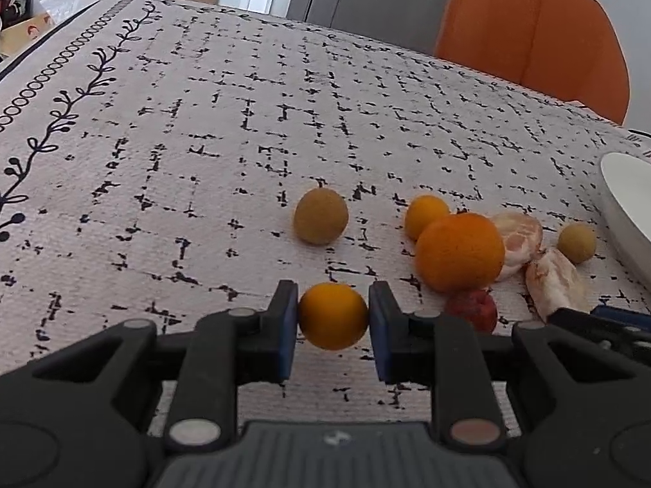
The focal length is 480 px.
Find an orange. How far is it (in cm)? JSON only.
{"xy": [460, 253], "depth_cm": 20.8}
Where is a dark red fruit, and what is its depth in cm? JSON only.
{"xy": [477, 308], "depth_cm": 19.3}
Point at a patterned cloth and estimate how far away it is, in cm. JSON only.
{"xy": [132, 166], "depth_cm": 22.2}
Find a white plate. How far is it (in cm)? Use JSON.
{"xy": [646, 204], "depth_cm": 36.5}
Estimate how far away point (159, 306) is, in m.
0.166
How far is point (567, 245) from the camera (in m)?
0.272
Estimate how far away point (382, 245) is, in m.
0.240
